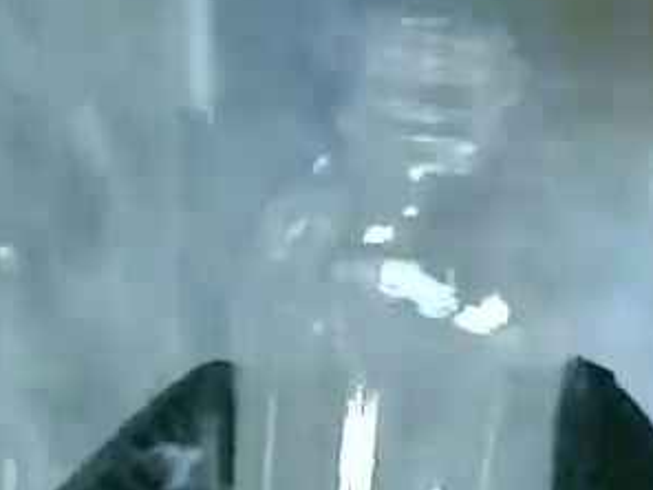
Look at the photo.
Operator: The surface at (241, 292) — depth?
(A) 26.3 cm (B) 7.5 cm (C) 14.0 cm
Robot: C
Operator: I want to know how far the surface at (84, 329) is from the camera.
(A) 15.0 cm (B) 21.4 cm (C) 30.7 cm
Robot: A
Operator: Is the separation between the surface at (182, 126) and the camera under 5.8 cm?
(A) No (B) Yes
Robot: A
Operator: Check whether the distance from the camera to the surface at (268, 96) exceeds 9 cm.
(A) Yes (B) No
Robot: A
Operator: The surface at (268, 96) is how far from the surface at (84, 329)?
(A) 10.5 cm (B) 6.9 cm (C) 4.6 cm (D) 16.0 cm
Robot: C
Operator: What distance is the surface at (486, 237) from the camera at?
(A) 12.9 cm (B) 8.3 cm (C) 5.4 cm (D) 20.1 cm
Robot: A
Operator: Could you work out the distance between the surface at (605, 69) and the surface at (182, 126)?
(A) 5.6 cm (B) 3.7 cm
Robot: A
